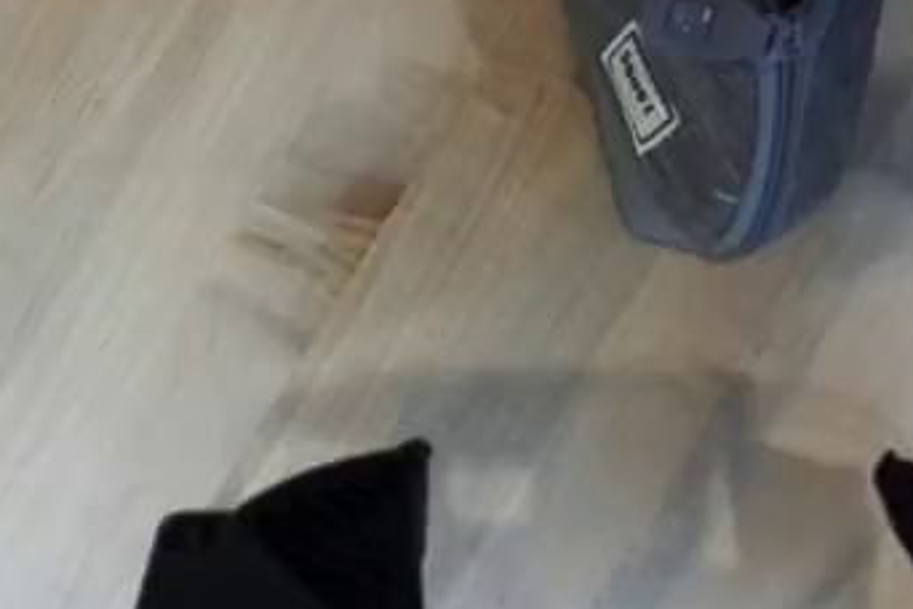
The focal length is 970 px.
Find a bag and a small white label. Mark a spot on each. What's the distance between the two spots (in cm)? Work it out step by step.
Bag: pixel (727, 62), depth ≈ 26.9 cm
Small white label: pixel (650, 116), depth ≈ 31.0 cm
Gap across the image ≈ 1.2 cm
Depth gap = 31.0 - 26.9 = 4.1 cm
Straight-line distance = √(gap across the image² + depth gap²) = √(1.2² + 4.1²) = 4.3 cm
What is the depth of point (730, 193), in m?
0.294
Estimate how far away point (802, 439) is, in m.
0.345
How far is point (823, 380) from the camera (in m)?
0.346
